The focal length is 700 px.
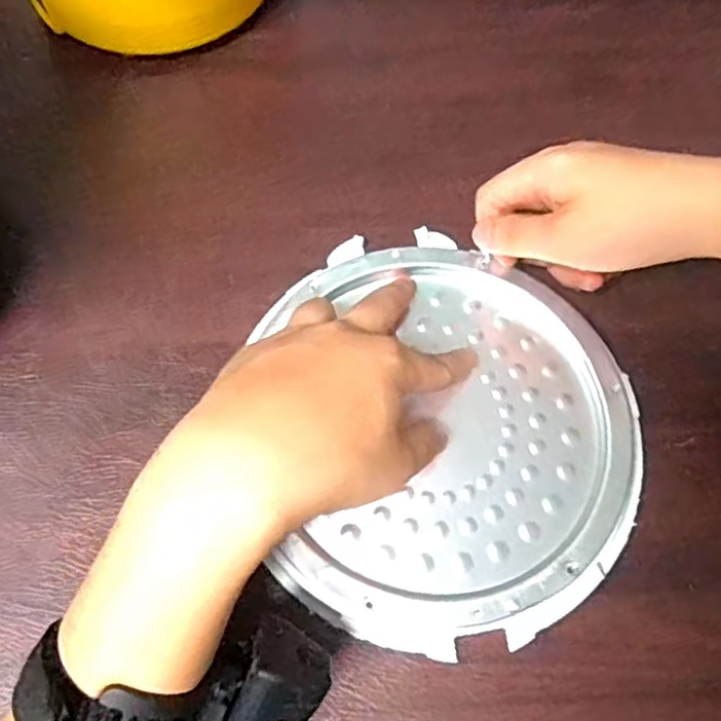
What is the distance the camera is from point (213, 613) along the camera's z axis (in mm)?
212

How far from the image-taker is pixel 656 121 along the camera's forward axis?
44.6cm

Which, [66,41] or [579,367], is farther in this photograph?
[66,41]

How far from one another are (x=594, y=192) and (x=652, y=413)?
0.12m

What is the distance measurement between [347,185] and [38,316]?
0.19 meters

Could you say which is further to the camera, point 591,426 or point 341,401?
point 591,426

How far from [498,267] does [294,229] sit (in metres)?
0.12

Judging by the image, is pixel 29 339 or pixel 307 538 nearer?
pixel 307 538

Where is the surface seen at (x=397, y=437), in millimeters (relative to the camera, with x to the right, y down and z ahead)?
(14, 28, 258)

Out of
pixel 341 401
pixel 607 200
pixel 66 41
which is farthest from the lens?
pixel 66 41

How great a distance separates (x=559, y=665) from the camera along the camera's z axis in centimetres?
30.9

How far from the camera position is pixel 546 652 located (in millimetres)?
310

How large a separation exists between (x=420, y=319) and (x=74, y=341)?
17.9 cm

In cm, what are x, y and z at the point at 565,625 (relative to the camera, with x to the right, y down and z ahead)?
(9.2, 12.0, 31.5)

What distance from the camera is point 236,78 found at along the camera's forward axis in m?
0.43

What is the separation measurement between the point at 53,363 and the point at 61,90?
0.17m

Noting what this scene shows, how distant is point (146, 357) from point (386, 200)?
0.537ft

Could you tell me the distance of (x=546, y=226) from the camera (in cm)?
32.0

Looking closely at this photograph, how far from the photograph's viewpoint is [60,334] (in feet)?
1.18

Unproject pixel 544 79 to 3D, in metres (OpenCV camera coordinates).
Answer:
(0.119, -0.182, 0.464)

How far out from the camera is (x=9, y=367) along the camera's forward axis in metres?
0.35

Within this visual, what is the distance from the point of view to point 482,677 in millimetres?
305

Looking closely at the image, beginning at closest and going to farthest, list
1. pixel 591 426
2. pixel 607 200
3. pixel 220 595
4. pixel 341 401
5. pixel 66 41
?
1. pixel 220 595
2. pixel 341 401
3. pixel 607 200
4. pixel 591 426
5. pixel 66 41
